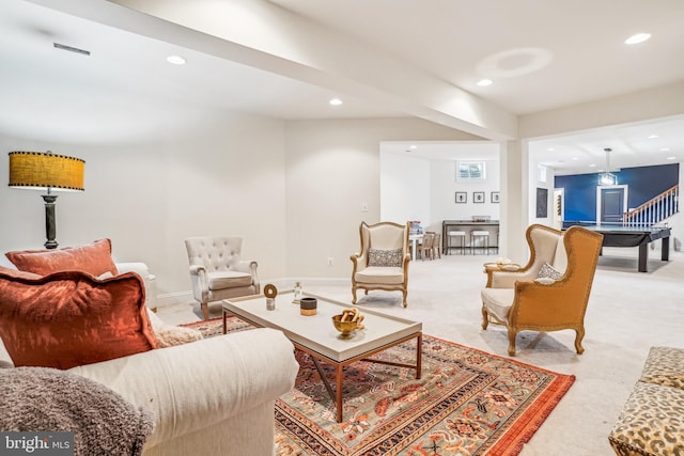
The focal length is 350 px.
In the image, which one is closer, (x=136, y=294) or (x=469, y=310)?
(x=136, y=294)

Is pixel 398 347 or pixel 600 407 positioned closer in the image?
pixel 600 407

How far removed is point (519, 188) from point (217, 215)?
4.57 m

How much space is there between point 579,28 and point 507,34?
1.83 feet

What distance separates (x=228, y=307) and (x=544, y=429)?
2.36m

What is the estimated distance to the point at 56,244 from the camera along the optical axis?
11.1 ft

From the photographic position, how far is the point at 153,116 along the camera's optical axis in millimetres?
4438

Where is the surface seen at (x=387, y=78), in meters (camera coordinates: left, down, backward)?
(-0.43, -1.41, -3.27)

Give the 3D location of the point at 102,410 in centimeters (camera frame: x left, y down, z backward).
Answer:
(57, 43, -82)

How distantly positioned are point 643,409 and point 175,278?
475 cm

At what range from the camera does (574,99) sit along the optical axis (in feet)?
15.0

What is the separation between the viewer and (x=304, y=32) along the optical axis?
2641 millimetres

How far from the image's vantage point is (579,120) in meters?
4.75

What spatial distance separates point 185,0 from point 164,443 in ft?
7.53

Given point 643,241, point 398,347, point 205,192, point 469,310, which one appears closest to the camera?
point 398,347

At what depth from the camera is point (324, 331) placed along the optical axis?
2271mm

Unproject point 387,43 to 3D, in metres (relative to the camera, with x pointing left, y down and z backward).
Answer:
(-0.40, -1.63, -3.06)

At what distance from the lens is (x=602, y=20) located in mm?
2734

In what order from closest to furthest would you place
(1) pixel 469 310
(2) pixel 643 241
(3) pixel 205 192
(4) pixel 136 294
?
1. (4) pixel 136 294
2. (1) pixel 469 310
3. (3) pixel 205 192
4. (2) pixel 643 241

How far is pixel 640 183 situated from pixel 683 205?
5.00 ft

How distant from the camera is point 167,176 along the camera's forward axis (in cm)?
458

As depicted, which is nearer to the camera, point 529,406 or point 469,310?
point 529,406

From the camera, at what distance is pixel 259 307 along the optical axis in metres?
2.89
